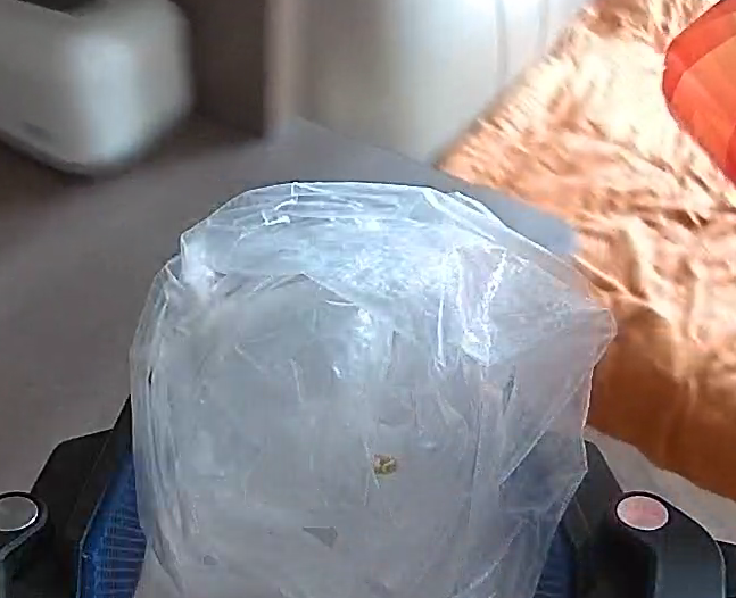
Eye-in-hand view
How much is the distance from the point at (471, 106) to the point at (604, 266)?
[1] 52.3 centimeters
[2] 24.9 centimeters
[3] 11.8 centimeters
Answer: [2] 24.9 centimeters
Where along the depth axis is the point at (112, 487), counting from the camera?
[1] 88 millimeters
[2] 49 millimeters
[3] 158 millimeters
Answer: [1] 88 millimeters
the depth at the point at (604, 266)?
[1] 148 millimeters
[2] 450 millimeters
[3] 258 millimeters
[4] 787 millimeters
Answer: [4] 787 millimeters
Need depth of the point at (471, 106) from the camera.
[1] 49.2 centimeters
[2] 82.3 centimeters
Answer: [2] 82.3 centimeters
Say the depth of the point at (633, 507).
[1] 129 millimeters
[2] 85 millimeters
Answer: [2] 85 millimeters
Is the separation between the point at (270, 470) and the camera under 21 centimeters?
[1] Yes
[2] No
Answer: [1] Yes
